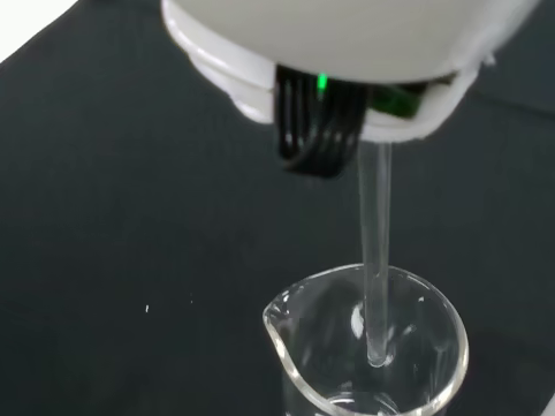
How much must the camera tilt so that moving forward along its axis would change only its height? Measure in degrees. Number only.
43
